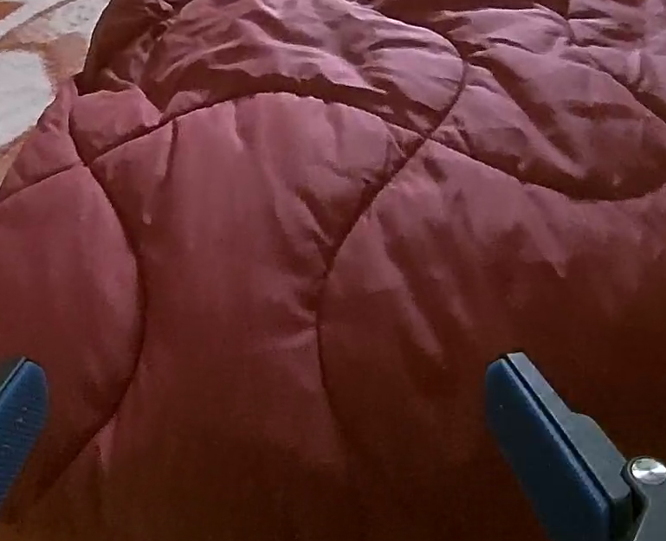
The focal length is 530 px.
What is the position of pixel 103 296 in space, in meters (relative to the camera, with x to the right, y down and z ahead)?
(-0.077, 0.010, 0.170)

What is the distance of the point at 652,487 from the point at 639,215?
0.423 feet

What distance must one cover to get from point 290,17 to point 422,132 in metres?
0.10

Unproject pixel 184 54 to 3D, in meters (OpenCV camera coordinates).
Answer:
(-0.074, -0.109, 0.247)

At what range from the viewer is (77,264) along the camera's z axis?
0.18 meters

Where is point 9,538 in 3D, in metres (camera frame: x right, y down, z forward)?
(-0.147, 0.135, 0.198)

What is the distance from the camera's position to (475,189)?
6.98 inches

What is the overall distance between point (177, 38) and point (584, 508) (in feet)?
0.90

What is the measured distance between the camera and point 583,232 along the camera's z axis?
167mm

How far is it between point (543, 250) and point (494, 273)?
0.062 ft

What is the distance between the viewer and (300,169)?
185 millimetres

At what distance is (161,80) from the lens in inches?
9.57

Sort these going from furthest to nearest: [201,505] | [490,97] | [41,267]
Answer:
[490,97] → [41,267] → [201,505]

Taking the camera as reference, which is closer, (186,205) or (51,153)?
(186,205)

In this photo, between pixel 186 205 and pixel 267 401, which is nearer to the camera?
pixel 267 401

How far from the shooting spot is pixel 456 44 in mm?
238

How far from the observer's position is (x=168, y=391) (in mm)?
155

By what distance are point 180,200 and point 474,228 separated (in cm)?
10.2

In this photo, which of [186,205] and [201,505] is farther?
[186,205]

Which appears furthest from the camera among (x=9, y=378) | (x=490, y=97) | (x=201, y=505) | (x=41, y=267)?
(x=490, y=97)

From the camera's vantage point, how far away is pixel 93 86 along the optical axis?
25.5cm

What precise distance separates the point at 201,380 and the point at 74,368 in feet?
0.14

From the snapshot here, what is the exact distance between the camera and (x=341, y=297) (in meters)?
0.16
